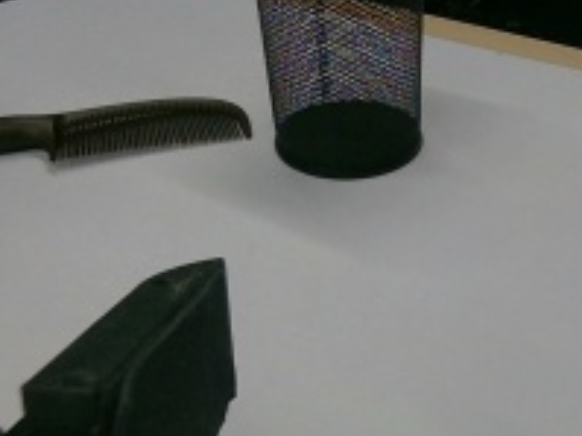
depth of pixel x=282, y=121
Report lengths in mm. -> ~337 mm.
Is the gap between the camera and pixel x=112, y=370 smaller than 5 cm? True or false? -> False.
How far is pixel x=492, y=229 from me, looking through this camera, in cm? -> ~28.8 cm.
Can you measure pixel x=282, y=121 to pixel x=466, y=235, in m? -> ~0.114 m.
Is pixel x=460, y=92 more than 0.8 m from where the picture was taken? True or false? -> False.
